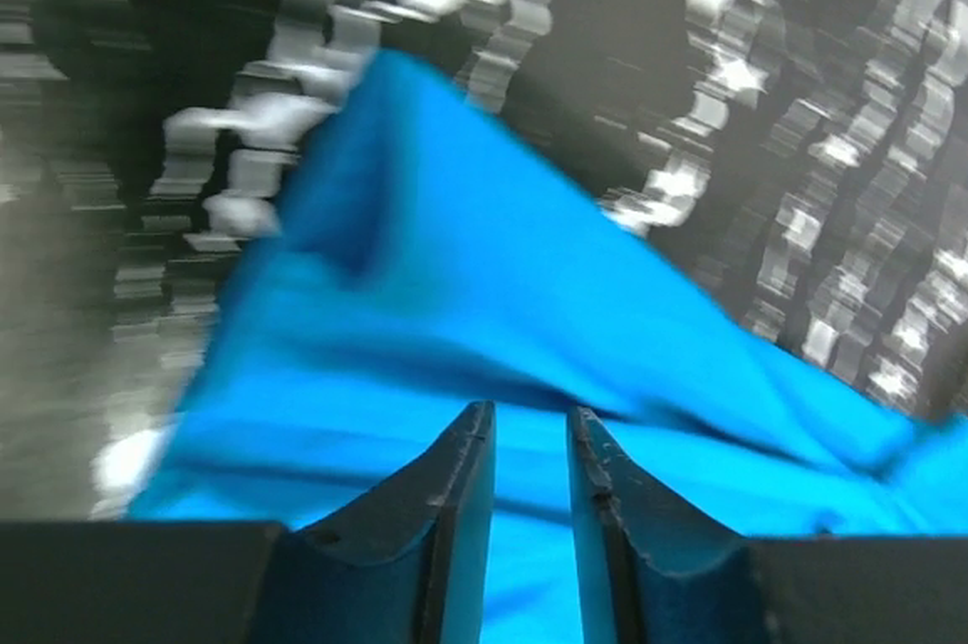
Is the blue cloth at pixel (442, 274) inside 10 cm of the manipulator's finger tips?
=> yes
